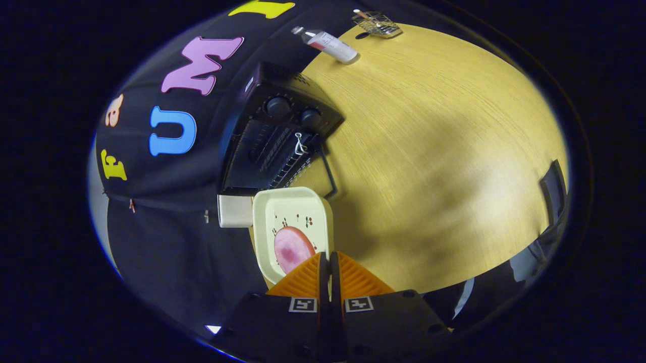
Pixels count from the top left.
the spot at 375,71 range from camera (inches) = 10.1
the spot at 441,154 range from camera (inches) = 7.4
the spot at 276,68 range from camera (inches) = 10.5
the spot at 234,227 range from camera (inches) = 24.8
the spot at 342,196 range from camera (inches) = 12.9
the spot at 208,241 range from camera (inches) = 28.6
